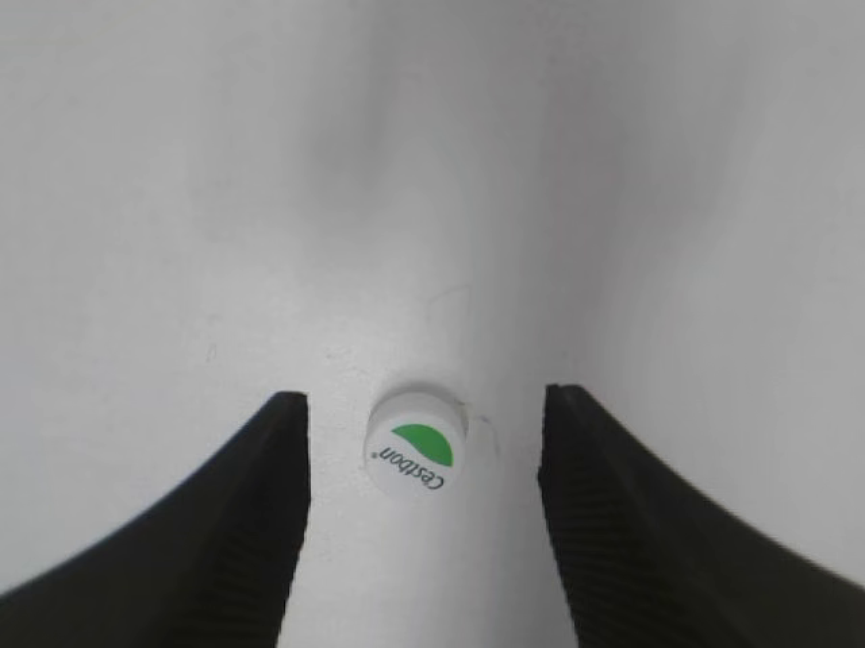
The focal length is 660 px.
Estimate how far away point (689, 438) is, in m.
0.216
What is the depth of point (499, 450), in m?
0.218
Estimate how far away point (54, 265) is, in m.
0.200
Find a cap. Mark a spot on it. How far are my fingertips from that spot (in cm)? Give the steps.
Where the fingertips would meet: pixel (429, 438), depth ≈ 12.1 cm
Cap: pixel (415, 444), depth ≈ 20.0 cm
Forward = object depth - fingertip depth = 20.0 - 12.1 = 7.9 cm
Right of the fingertips ≈ -0.5 cm
Down from the fingertips ≈ 1.9 cm
Straight-line distance = √(forward² + right² + down²) = √(7.9² + (-0.5)² + 1.9²) = 8.1 cm
